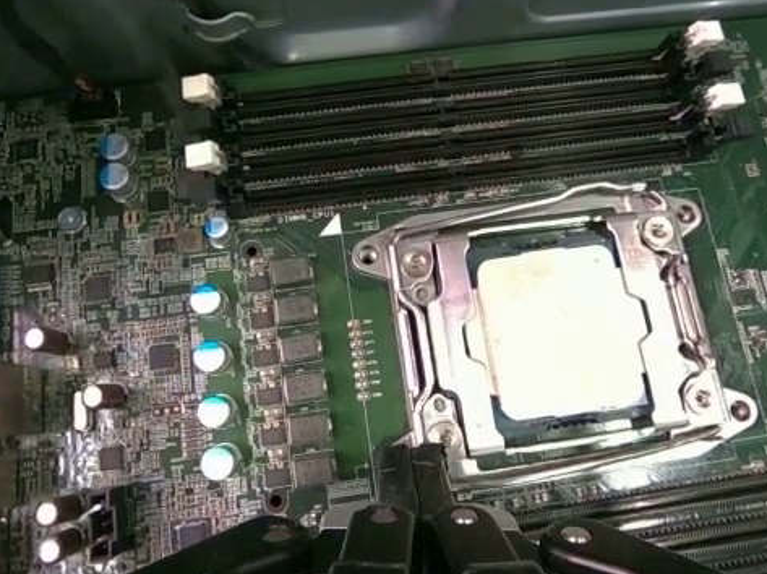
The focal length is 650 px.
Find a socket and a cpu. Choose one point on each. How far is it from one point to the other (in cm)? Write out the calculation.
Socket: pixel (420, 297), depth ≈ 17.7 cm
Cpu: pixel (560, 326), depth ≈ 17.2 cm
Difference in the image plane ≈ 3.8 cm
Depth difference = 17.7 − 17.2 = 0.5 cm
Straight-line distance = √(difference in the image plane² + depth difference²) = √(3.8² + 0.5²) = 3.8 cm
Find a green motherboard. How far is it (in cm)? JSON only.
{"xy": [65, 149], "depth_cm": 18.9}
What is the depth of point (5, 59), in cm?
17.2
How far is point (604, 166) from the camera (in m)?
0.190
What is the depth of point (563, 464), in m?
0.168
